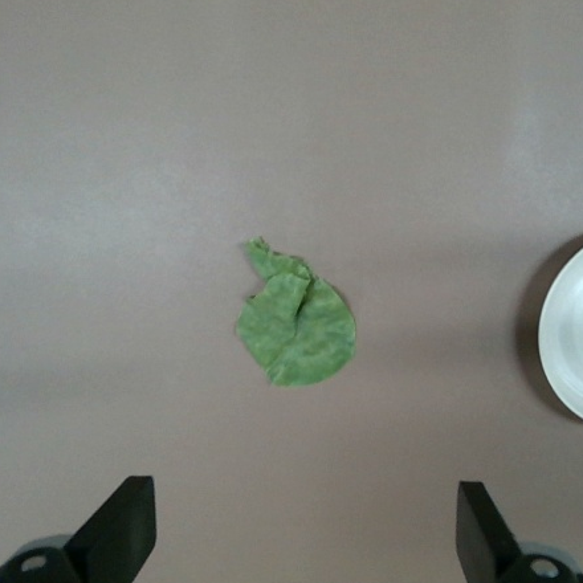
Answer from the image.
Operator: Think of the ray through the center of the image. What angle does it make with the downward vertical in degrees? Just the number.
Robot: 7
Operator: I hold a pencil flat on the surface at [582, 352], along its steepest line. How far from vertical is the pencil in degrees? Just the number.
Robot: 88
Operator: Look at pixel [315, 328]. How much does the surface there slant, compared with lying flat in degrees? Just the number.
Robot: 3
